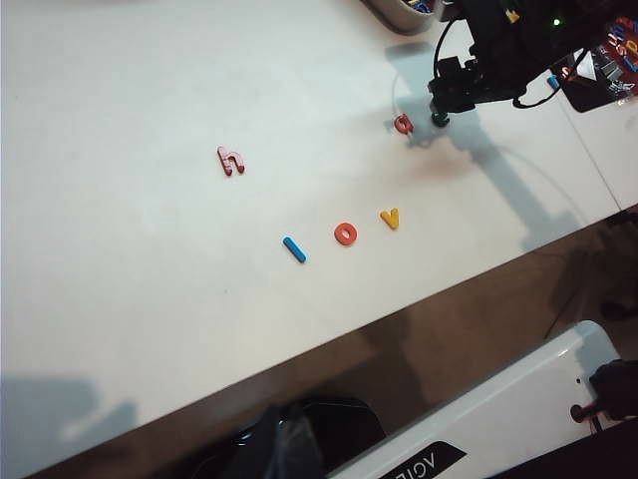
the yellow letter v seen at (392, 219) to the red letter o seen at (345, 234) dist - 6.2 cm
